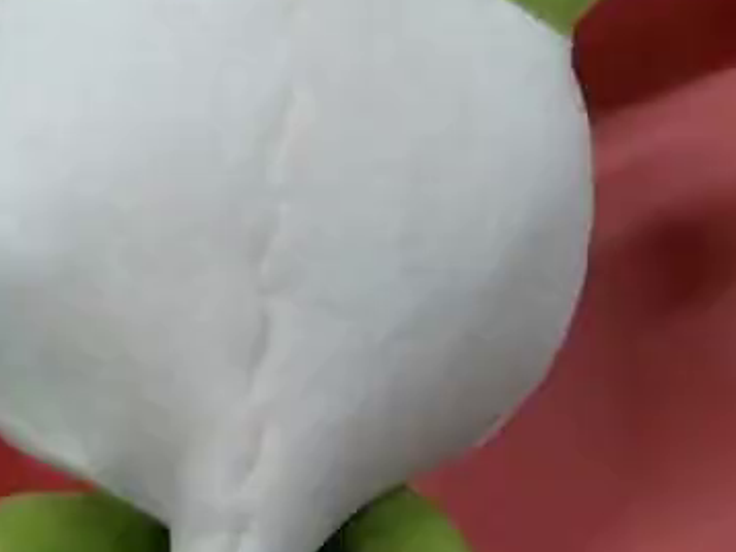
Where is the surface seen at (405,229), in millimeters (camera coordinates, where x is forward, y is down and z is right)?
(94, -5, 4)

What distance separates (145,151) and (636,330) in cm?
23.9

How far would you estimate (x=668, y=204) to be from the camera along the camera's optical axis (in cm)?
28.7

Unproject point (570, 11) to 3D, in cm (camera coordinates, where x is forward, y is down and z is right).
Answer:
(10.9, -3.6, 2.7)

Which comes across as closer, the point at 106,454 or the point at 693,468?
the point at 106,454

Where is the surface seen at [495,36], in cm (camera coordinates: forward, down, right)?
(10.3, -3.1, 1.6)

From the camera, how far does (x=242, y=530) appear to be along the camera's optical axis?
0.319 ft

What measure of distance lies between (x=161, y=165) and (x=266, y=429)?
3.3 cm

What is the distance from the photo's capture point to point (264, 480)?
0.096 meters

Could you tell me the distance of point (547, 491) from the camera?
30.0cm

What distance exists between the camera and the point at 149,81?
88 millimetres

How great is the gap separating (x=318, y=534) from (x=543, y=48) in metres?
0.070

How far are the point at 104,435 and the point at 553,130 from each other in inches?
2.72

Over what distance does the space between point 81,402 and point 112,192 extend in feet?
0.089

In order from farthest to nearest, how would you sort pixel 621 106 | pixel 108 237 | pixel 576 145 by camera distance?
pixel 621 106 > pixel 576 145 > pixel 108 237

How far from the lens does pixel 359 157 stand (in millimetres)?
91

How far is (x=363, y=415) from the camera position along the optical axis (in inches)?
3.87

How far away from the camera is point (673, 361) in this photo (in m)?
0.293

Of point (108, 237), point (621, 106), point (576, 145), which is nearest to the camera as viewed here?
point (108, 237)

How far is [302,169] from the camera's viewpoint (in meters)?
0.090

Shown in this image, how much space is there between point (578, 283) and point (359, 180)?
41 mm

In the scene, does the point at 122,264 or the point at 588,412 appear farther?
the point at 588,412

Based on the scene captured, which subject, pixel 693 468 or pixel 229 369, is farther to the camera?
pixel 693 468
